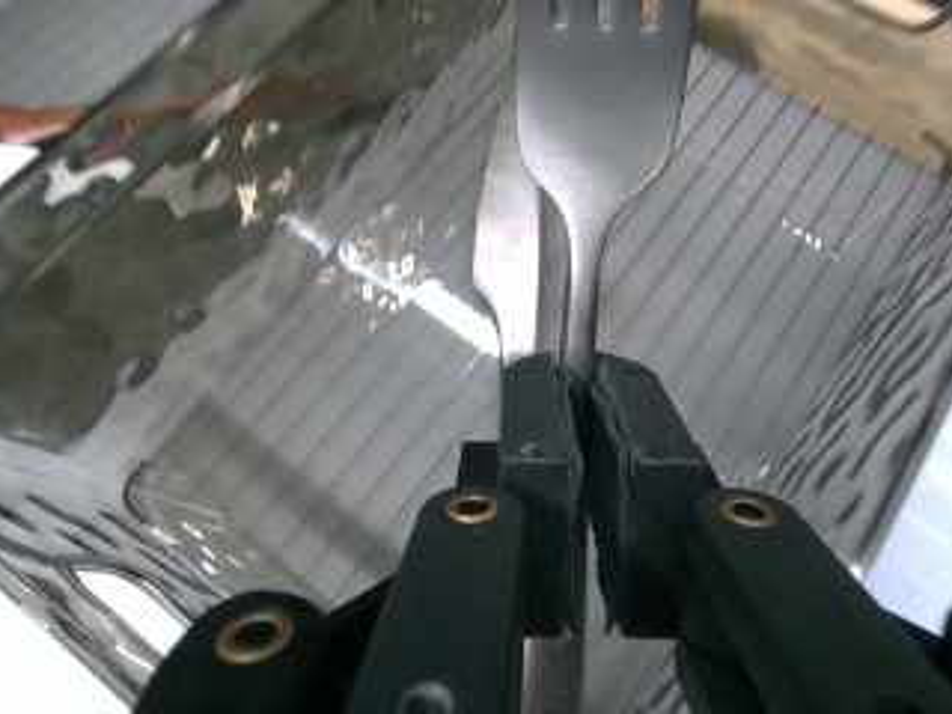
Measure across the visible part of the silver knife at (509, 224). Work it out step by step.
Physical size ≈ 2.0 cm
Endpoints: (477, 224), (539, 224)
Size in pixels = 539 - 477 = 62 px
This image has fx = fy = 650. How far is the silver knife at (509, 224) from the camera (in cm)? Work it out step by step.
Distance from the camera = focal length * physical size / size in pixels = 650 * 2.0 / 62 = 21.0 cm
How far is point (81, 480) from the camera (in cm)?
17.5
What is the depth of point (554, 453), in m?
0.077
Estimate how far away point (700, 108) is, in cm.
22.8
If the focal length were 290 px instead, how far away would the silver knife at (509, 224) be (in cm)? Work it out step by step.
Distance from the camera = focal length * physical size / size in pixels = 290 * 2.0 / 62 = 9.4 cm
